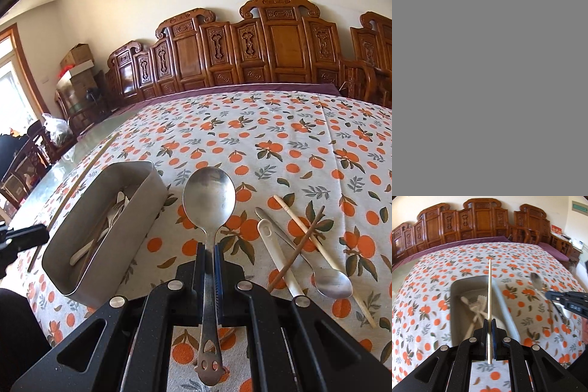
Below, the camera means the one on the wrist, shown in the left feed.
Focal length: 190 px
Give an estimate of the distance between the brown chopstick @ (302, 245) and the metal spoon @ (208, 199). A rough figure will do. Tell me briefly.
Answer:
Best guess: 4 inches.
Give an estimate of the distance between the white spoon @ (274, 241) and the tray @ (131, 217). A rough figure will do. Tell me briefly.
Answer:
Best guess: 6 inches.
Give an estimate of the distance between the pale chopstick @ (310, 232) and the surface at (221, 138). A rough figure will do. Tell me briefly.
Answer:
Best guess: 10 inches.
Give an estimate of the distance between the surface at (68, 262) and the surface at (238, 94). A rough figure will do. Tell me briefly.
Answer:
Best guess: 25 inches.
